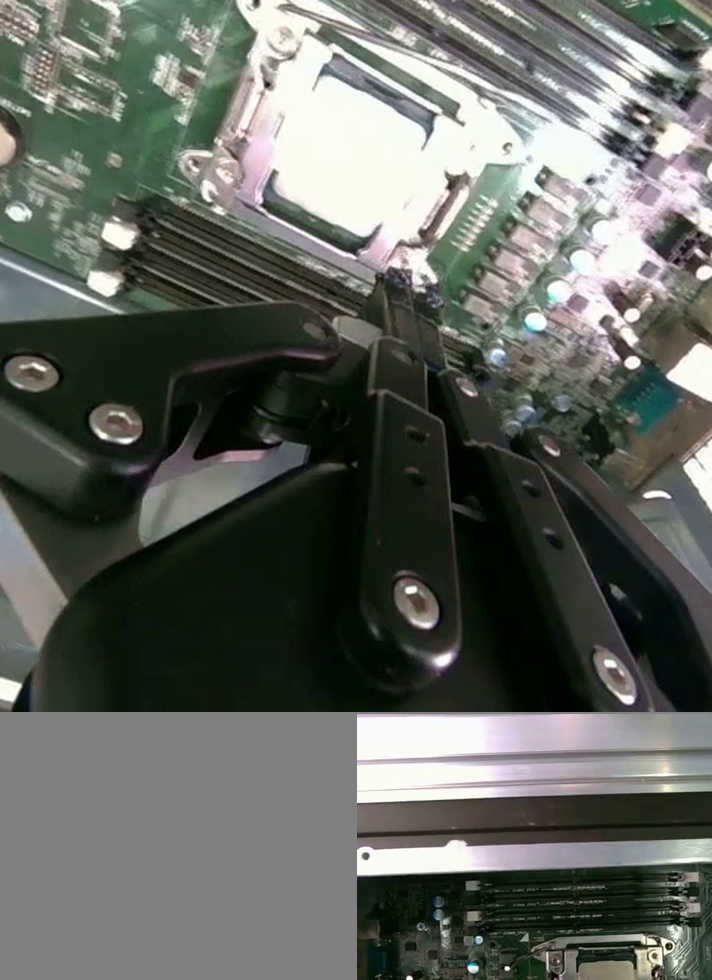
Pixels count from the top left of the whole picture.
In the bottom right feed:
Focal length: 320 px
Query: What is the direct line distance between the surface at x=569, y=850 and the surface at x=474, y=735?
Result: Approximately 21.3 centimetres.
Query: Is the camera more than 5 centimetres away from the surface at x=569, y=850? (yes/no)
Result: Yes
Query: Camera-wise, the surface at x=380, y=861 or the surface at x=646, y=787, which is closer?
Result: The nearer one is the surface at x=380, y=861.
